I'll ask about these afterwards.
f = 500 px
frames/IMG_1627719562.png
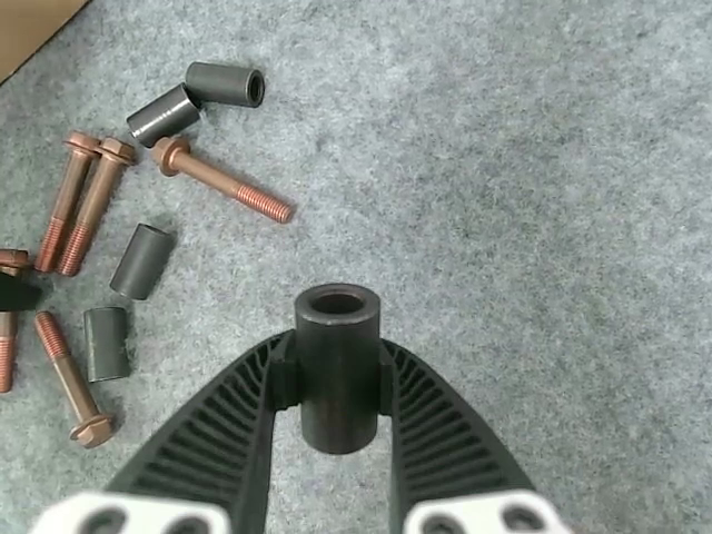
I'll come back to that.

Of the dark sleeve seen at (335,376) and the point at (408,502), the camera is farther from the dark sleeve seen at (335,376).
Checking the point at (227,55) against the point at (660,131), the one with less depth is the point at (660,131).
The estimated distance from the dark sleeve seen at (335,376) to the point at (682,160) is 18 cm.
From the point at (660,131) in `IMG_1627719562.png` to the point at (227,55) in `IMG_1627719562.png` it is 21 cm.
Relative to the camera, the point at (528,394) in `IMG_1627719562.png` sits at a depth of 21 cm.
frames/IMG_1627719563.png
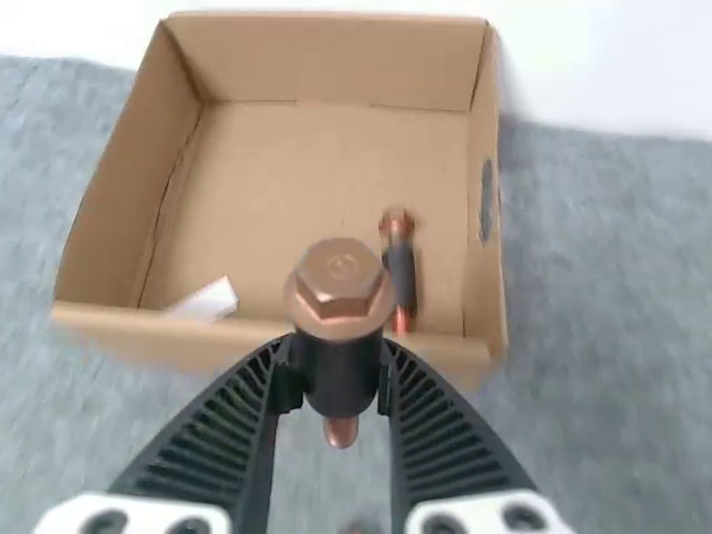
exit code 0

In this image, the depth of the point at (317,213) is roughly 31 cm.
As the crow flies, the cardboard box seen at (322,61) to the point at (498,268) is 19 cm.
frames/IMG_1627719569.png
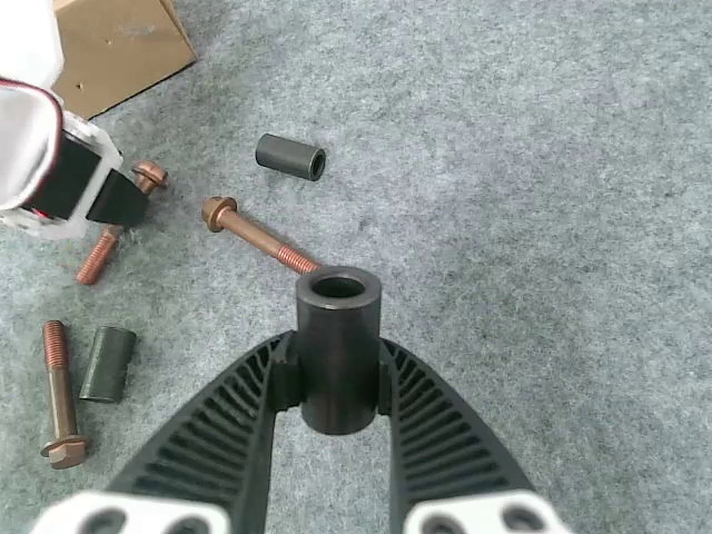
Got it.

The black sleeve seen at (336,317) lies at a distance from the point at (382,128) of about 19 cm.
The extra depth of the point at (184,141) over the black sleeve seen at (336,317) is 19 cm.
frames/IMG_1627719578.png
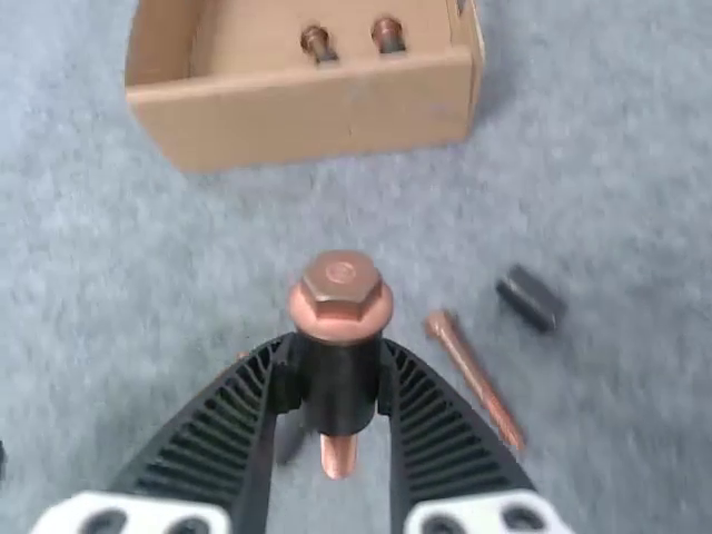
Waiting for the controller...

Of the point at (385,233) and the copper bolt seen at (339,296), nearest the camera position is the copper bolt seen at (339,296).
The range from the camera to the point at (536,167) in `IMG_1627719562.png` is 22 cm.
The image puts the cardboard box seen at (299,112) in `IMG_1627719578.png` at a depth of 28 cm.
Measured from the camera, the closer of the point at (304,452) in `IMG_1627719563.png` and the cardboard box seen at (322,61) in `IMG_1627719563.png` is the point at (304,452) in `IMG_1627719563.png`.
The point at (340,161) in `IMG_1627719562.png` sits 24 cm from the camera.
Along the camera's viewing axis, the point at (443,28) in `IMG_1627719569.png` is 30 cm out.
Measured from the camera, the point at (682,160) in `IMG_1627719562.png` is 21 cm away.
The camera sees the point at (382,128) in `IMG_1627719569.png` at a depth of 28 cm.
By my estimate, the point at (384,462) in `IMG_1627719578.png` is 25 cm from the camera.
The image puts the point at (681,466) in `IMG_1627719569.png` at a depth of 20 cm.
